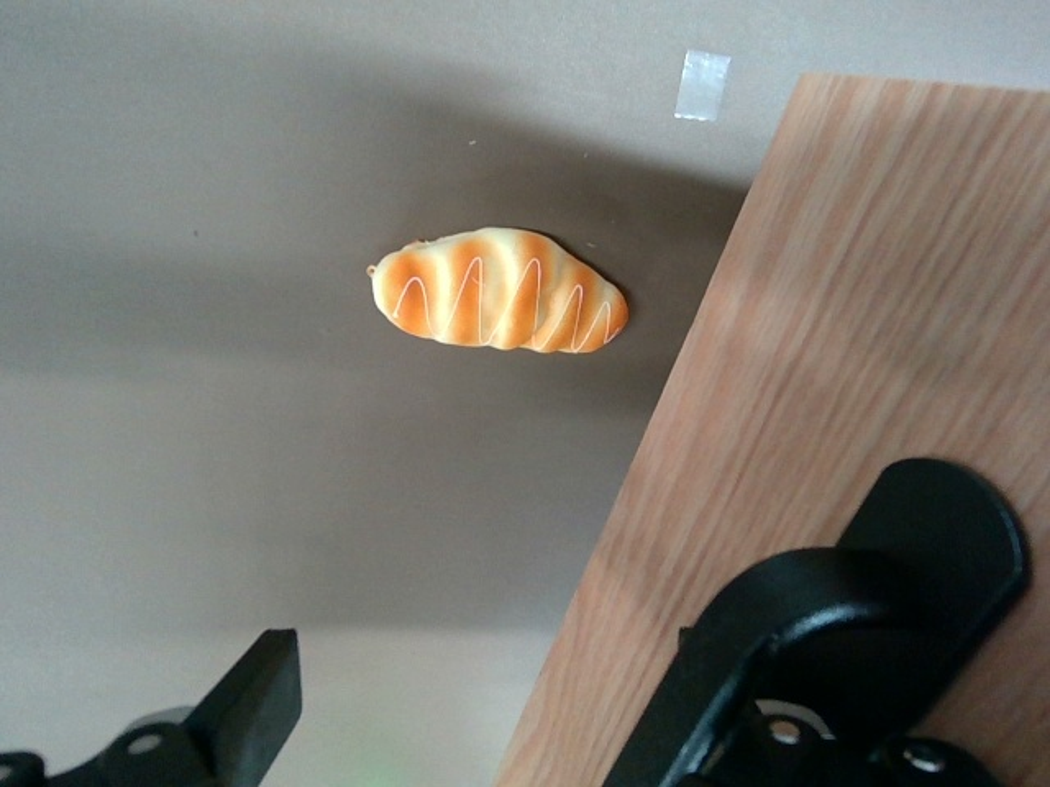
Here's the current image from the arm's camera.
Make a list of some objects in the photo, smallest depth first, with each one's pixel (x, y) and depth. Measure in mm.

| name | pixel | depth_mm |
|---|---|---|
| wooden board | [878, 295] | 123 |
| toy bread | [496, 287] | 304 |
| clear tape piece | [703, 79] | 314 |

